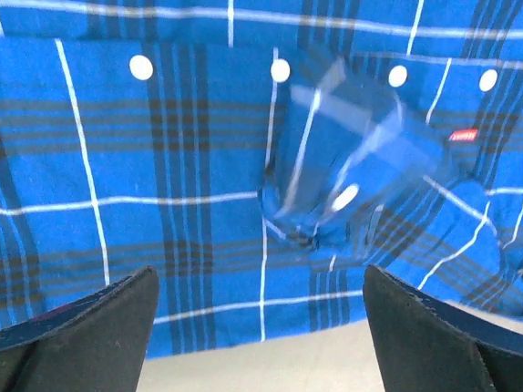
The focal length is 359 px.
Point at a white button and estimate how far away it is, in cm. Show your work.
Position in the image: (280, 69)
Opposite edges: (280, 59), (280, 82)
Size in the image = 82 - 59 = 23 px
True size ≈ 1.4 cm
Depth = focal length · true size / size in the image = 359 · 1.4 / 23 = 21.9 cm
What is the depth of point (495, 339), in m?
0.07
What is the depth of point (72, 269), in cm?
26.1
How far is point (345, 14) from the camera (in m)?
0.23
